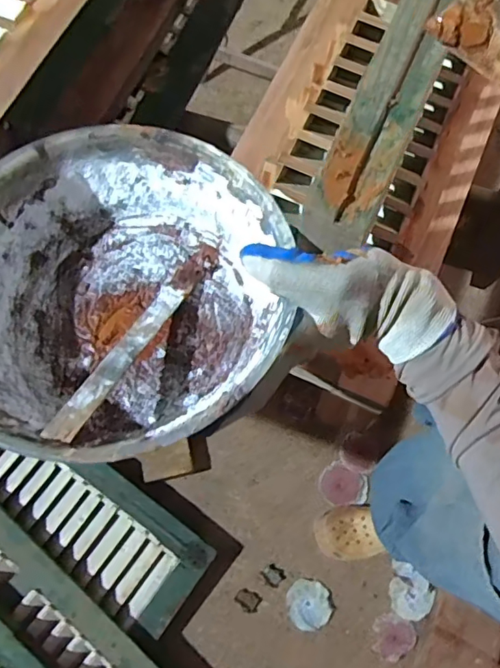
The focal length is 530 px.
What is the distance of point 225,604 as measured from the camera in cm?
112.0

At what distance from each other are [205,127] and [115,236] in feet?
1.428

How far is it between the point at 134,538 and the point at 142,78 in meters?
0.876

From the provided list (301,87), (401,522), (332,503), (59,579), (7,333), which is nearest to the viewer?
(7,333)

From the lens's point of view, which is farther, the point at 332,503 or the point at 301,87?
the point at 332,503

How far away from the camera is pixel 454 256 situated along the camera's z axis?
31.78 inches

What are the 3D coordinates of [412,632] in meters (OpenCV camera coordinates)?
(0.338, 0.618, 1.090)

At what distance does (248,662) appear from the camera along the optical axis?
108.9cm

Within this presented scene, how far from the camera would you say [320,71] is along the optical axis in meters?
0.681

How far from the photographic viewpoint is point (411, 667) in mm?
1063

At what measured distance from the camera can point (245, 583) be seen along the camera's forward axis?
1.140 metres

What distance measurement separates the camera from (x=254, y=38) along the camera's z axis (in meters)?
1.676

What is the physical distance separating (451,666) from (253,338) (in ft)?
3.344

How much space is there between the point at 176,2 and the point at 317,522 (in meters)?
0.999

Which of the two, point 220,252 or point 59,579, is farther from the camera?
point 59,579

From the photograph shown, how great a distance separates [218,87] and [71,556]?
4.246ft

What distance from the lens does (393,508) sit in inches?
38.89

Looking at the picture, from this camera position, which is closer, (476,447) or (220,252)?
(476,447)

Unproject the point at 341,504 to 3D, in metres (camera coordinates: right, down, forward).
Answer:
(0.207, 0.385, 1.194)

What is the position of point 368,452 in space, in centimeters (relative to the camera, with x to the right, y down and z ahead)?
(27.9, 27.8, 124.3)

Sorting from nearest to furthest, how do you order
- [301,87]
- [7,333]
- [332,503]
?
1. [7,333]
2. [301,87]
3. [332,503]

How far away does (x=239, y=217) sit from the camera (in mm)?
355

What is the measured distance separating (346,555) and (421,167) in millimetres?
818
